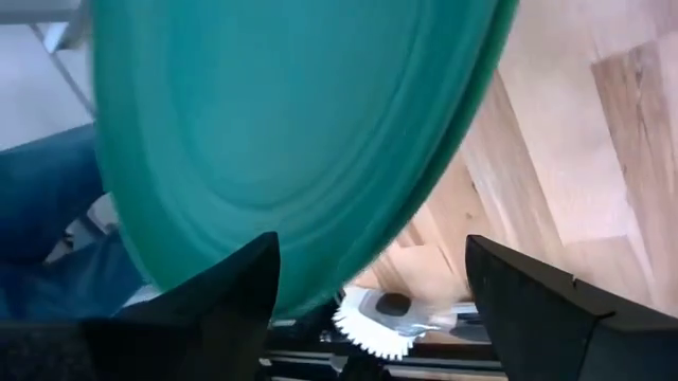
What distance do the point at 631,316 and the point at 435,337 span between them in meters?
0.31

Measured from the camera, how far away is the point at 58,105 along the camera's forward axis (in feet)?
6.15

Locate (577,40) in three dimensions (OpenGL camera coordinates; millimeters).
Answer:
(138, 89, -200)

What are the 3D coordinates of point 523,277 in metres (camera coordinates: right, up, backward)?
(0.041, -0.019, -0.077)

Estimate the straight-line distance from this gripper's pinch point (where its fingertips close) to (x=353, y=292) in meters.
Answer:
0.27

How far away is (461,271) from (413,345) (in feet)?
0.34

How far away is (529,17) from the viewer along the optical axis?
20.6 cm

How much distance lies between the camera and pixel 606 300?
0.07m

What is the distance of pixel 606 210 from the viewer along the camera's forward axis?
233mm

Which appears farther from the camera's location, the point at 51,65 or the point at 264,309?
the point at 51,65

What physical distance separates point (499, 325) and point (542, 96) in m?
0.19

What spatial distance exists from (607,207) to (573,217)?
2.1 centimetres

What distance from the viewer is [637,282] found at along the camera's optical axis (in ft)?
0.80

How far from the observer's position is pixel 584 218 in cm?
24.2

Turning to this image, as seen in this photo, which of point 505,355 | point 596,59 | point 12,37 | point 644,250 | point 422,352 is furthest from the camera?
point 12,37

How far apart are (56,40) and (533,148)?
2265 mm

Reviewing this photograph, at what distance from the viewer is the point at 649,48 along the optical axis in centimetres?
18.8

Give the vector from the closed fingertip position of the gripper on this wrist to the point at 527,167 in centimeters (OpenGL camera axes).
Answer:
(12.1, 3.6, -13.6)

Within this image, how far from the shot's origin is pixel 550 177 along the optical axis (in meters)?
0.24

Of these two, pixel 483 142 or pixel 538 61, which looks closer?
pixel 538 61

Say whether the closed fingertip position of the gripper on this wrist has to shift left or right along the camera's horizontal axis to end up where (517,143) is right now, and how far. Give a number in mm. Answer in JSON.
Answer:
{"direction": "right", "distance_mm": 112}

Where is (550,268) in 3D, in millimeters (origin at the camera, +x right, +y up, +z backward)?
(50, -18, -82)

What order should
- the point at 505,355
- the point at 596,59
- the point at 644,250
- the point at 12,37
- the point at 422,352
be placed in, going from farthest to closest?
the point at 12,37 > the point at 422,352 > the point at 644,250 > the point at 596,59 > the point at 505,355

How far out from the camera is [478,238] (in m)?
0.10

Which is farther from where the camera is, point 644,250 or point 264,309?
point 644,250

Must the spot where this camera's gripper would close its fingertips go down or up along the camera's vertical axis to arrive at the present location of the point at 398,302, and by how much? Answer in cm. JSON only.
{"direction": "down", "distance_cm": 9.1}

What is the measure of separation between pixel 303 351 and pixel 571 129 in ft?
1.28
